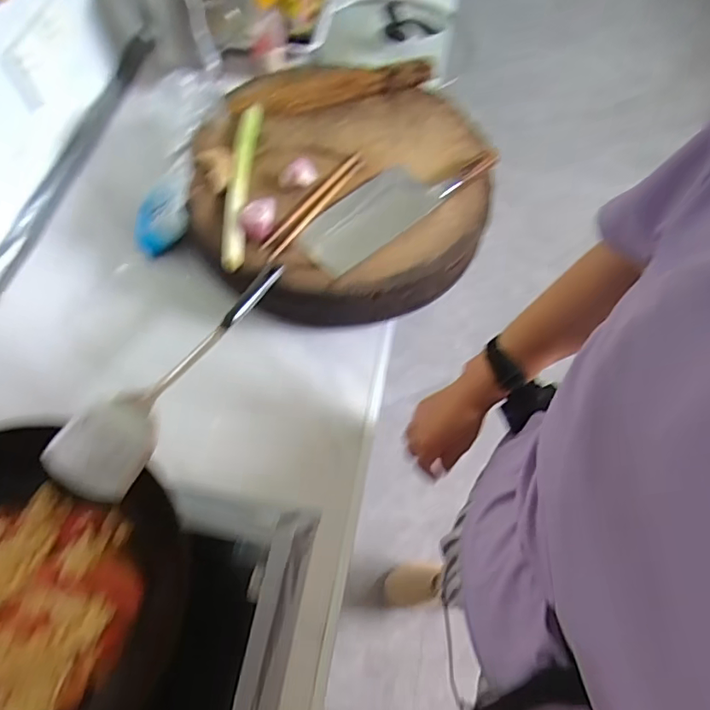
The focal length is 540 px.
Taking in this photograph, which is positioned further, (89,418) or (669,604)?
(89,418)

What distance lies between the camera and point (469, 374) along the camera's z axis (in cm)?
60.6

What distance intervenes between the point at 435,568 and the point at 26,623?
1.065m

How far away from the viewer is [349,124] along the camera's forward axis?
87.4 centimetres

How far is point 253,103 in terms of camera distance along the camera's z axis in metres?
0.903

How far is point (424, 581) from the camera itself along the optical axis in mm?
1417

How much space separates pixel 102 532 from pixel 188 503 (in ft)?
0.367

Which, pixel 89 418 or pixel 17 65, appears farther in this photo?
pixel 17 65

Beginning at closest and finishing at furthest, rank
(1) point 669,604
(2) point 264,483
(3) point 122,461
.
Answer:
1. (1) point 669,604
2. (3) point 122,461
3. (2) point 264,483

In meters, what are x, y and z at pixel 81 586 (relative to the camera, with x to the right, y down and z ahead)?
(-0.275, 0.233, 0.542)

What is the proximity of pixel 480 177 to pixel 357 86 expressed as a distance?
0.275 metres

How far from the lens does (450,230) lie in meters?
0.788

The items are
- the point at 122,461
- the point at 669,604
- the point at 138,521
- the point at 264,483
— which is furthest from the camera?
the point at 264,483

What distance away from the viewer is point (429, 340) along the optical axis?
1874mm

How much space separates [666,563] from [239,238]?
2.086 feet

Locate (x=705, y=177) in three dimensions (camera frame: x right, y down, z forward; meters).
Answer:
(0.181, -0.092, 0.279)

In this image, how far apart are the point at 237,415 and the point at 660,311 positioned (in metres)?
0.547

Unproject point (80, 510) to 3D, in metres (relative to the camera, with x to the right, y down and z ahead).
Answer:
(-0.304, 0.172, 0.596)

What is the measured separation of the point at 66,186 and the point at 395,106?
56.7cm

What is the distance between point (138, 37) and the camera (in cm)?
106.2

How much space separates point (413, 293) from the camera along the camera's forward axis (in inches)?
29.89

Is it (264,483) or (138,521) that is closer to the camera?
(138,521)

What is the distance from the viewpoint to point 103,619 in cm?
53.4
